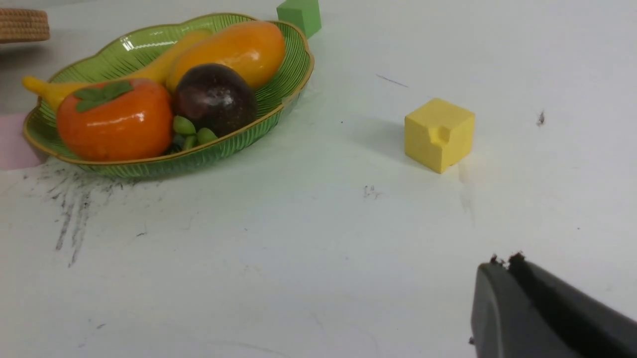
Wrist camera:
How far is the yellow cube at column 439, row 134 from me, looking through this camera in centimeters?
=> 30.9
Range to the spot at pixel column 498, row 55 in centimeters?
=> 42.9
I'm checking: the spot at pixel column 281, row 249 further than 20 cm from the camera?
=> Yep.
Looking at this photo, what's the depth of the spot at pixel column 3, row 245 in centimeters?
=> 32.5
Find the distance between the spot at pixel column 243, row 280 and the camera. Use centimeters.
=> 27.5
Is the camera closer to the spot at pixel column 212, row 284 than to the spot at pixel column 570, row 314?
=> Nope.
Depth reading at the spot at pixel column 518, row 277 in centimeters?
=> 9.1
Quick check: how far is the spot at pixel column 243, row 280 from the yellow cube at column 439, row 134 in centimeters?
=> 16.2
